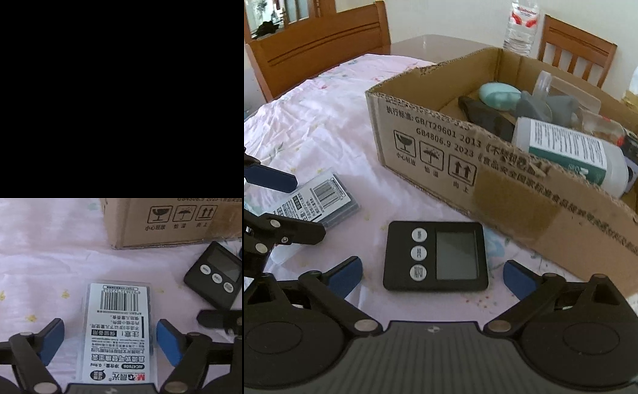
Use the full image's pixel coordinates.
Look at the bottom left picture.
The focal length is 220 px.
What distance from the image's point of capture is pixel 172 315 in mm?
178

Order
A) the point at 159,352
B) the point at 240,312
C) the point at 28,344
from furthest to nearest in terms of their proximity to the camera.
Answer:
the point at 159,352, the point at 240,312, the point at 28,344

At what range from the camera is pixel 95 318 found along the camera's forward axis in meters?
0.160

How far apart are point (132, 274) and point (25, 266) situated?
0.310 feet

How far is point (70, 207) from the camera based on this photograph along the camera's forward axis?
225 mm

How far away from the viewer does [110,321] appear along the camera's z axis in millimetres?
159

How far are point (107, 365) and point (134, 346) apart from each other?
23 mm

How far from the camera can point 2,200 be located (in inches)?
8.63

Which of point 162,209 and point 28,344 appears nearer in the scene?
point 28,344

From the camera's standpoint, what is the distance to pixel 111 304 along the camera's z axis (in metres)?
0.167

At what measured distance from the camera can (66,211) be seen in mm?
222

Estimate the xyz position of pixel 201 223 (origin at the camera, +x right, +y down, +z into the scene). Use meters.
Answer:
(0.077, -0.068, 0.193)

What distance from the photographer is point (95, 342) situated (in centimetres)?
15.1

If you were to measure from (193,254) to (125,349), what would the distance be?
0.397ft

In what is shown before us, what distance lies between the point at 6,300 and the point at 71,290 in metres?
0.055

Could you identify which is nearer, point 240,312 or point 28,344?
point 28,344

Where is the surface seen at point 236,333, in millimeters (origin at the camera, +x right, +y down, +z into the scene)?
(78, 27, 133)
